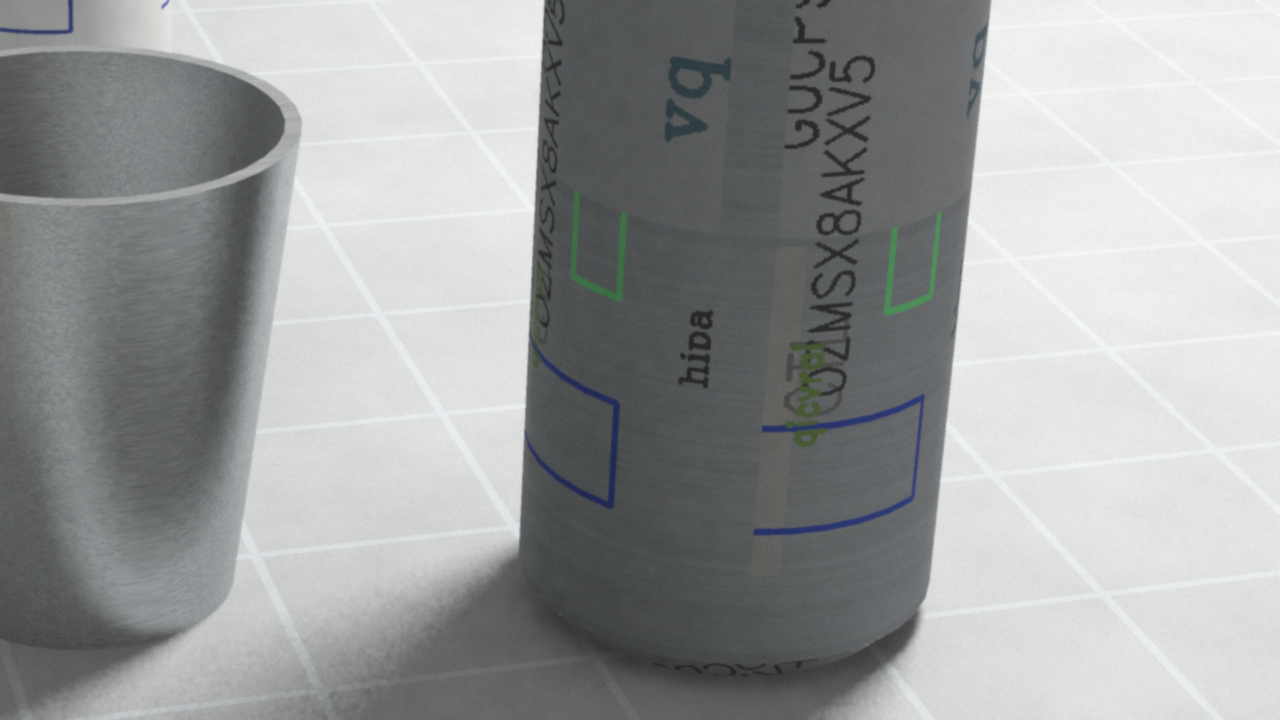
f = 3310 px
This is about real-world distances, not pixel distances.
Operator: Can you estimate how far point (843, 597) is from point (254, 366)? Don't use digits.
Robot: one hundred fourteen millimetres
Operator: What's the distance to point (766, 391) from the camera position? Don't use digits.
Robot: five hundred seventy-two millimetres
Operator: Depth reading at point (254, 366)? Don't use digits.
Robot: five hundred ninety-two millimetres
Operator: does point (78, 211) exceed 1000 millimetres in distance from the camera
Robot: nope
